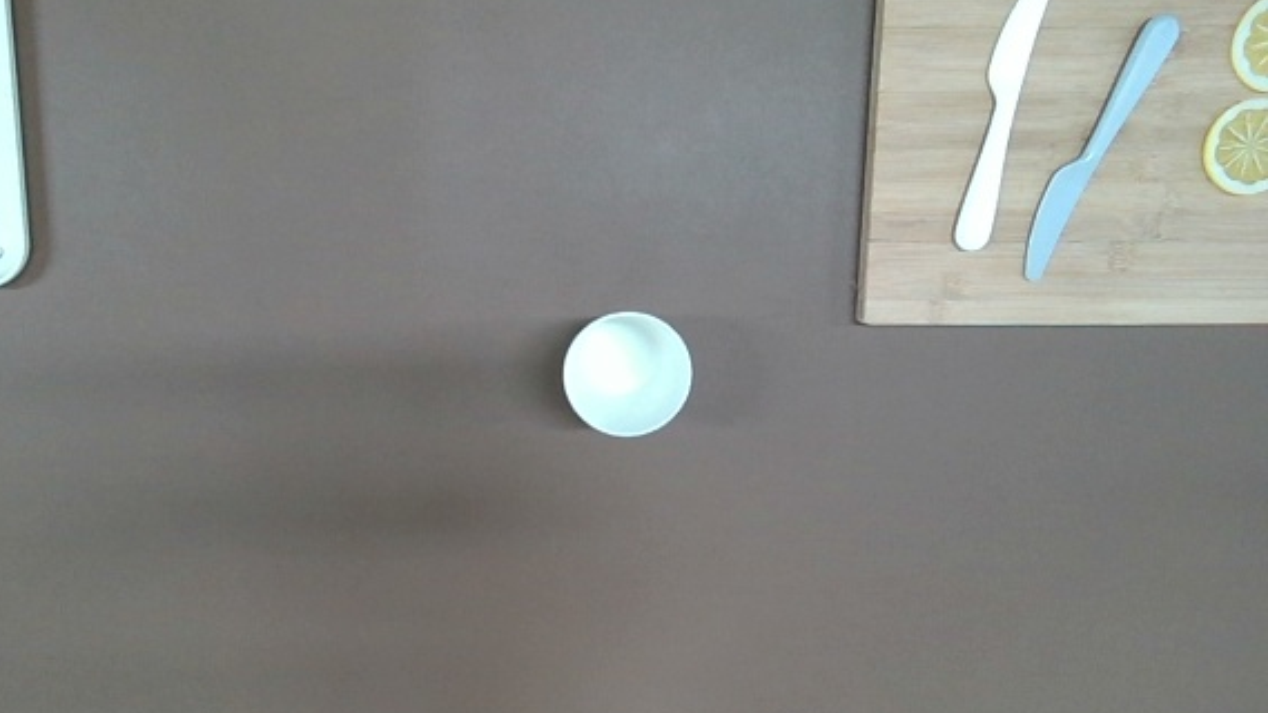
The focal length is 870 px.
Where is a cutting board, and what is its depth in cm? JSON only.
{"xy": [1162, 248], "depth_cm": 56.6}
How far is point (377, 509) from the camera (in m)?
0.62
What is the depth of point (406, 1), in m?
0.55
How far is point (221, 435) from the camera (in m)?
0.61
